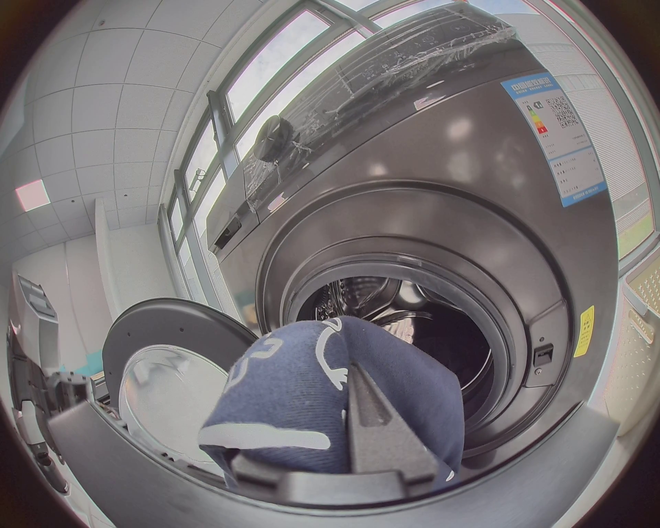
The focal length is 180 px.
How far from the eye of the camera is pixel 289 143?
18.7cm

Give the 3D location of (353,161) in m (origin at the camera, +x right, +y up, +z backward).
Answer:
(0.023, 0.099, -0.161)

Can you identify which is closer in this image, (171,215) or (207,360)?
(207,360)

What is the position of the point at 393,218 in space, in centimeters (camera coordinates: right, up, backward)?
(5.9, 4.2, -16.2)

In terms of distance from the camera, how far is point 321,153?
0.17 m

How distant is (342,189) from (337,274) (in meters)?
0.10

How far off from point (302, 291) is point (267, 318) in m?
0.13

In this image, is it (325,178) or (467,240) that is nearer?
(467,240)

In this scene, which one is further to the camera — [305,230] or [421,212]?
[305,230]

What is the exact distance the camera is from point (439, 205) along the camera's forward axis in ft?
0.44

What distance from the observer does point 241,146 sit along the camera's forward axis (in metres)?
1.35

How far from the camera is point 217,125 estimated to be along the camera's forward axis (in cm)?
130.8

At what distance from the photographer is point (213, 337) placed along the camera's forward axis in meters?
0.27

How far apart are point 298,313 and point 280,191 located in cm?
17.7

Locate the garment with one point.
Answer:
[302, 405]

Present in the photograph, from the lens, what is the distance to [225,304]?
2069 mm

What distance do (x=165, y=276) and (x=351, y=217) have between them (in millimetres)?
4084

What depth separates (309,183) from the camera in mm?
193
